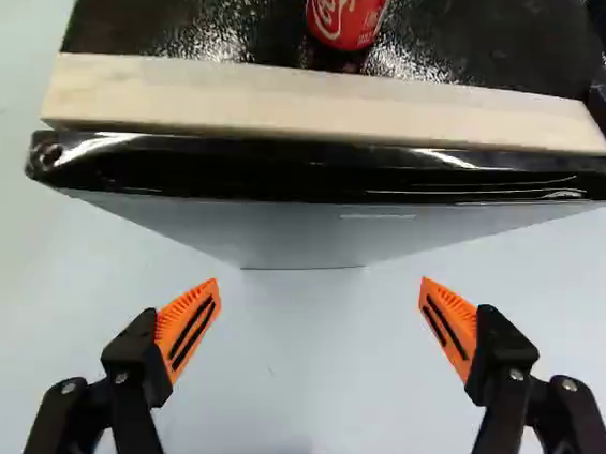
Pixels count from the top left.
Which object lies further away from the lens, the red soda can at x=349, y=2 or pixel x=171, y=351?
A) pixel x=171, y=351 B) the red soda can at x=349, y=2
B
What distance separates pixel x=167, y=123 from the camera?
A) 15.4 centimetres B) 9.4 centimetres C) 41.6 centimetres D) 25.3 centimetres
A
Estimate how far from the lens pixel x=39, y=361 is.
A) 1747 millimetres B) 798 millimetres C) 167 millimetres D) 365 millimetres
B
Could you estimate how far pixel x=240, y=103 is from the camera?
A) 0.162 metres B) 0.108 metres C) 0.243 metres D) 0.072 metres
A
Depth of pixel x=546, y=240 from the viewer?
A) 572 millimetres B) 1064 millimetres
B
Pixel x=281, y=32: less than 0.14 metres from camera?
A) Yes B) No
B
